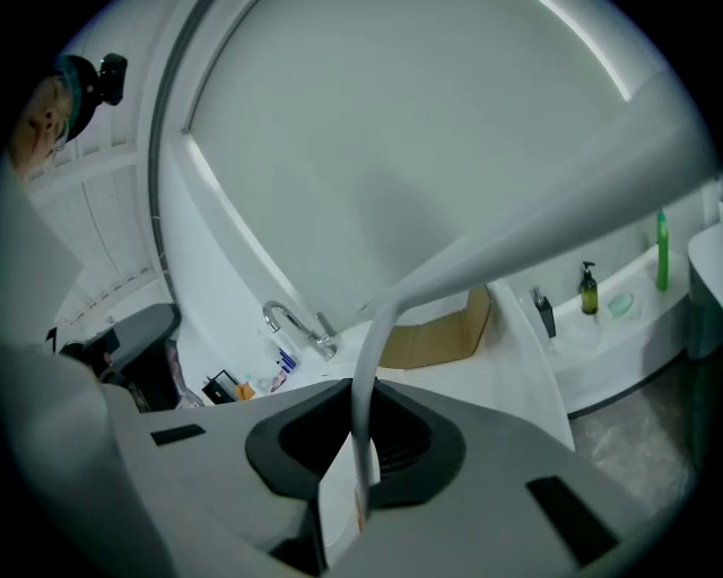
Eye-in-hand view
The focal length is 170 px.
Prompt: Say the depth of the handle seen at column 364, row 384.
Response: Somewhere near 85 mm.

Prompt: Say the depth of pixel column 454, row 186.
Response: Somewhere near 389 mm.

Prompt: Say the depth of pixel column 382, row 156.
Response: Somewhere near 422 mm.

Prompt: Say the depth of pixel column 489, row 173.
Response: Somewhere near 331 mm.

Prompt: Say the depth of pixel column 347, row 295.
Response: Somewhere near 735 mm.

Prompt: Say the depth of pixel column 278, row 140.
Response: Somewhere near 506 mm.

